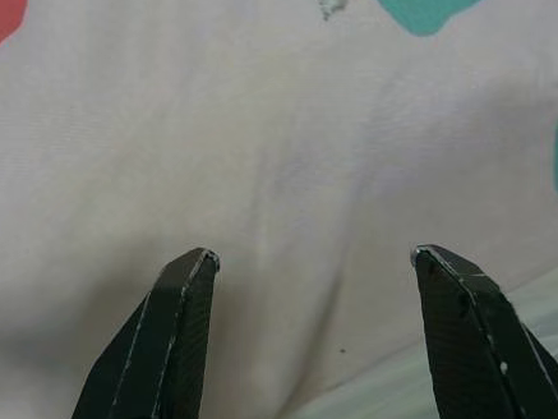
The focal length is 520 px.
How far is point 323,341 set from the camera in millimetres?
194

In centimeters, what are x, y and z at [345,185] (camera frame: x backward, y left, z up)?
(-15.4, -2.0, 0.7)

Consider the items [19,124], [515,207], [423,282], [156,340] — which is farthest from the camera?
[515,207]

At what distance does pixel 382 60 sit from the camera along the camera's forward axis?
0.155m

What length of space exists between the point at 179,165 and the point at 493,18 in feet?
0.372

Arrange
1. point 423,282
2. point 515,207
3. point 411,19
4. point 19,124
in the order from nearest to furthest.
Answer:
point 423,282
point 19,124
point 411,19
point 515,207

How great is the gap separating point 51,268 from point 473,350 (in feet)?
0.347

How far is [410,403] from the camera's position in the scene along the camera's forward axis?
0.270 m

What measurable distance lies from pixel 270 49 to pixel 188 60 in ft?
0.077

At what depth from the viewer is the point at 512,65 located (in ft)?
0.551

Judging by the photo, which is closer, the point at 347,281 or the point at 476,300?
the point at 476,300

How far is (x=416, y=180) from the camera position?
0.534ft

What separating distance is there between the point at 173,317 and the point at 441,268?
0.051 metres

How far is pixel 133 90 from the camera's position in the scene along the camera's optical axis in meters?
0.139

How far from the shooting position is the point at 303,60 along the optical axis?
0.149m

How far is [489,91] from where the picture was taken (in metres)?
0.165

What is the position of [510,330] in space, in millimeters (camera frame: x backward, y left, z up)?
(-80, -36, -19)

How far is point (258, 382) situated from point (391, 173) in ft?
0.274

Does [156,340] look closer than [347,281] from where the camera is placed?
Yes

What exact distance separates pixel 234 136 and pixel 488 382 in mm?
93

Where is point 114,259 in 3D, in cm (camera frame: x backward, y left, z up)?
(-14.0, 4.5, -1.4)

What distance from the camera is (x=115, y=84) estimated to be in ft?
0.456
